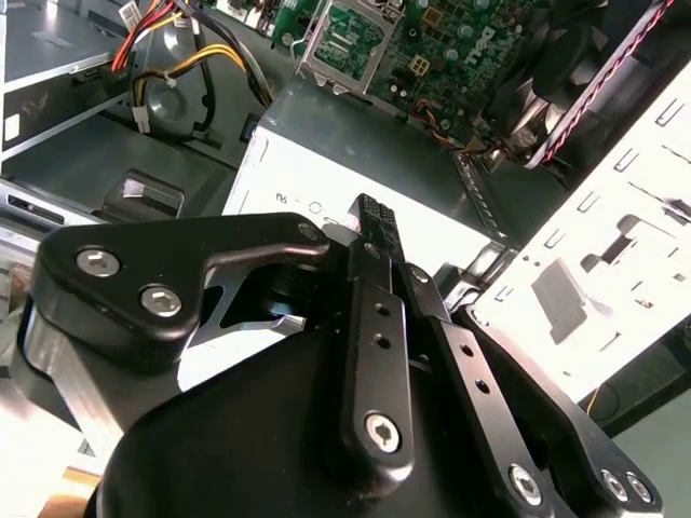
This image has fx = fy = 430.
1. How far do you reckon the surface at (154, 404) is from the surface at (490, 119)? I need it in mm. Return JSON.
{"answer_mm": 247}
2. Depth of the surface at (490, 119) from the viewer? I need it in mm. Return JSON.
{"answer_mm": 257}
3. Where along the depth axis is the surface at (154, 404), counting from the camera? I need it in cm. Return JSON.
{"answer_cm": 6.7}
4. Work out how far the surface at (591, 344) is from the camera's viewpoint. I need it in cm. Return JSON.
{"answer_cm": 27.7}
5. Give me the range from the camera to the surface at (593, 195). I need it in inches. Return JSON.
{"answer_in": 7.4}
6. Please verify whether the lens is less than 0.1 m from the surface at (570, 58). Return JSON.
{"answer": false}
